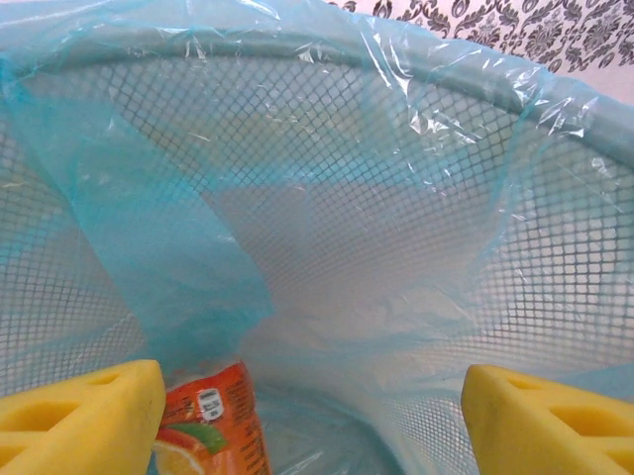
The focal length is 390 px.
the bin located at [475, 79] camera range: 11 cm
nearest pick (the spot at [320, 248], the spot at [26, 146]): the spot at [26, 146]
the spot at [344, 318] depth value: 20 cm
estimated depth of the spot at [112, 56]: 11 cm
